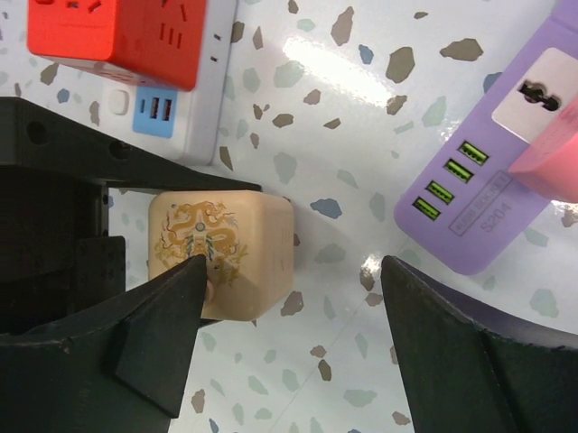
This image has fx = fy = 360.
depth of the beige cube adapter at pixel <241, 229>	5.9 inches.
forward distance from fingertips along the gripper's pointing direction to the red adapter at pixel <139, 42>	3.5 inches.
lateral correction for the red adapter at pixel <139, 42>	Left.
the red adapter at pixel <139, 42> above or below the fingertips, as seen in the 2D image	Above.
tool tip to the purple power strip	3.5 inches.
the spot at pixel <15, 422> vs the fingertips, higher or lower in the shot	Lower.
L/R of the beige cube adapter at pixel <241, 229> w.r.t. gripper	Left.
